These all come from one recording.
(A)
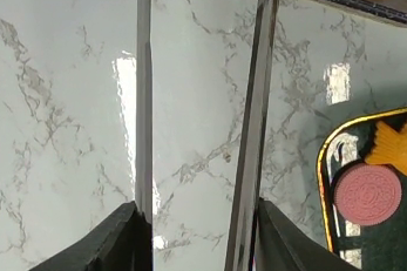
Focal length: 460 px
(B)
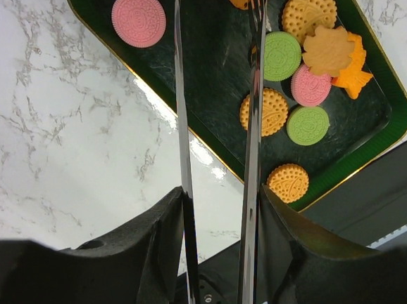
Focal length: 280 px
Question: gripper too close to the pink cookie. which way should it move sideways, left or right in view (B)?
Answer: right

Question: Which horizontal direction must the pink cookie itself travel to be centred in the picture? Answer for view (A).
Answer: left

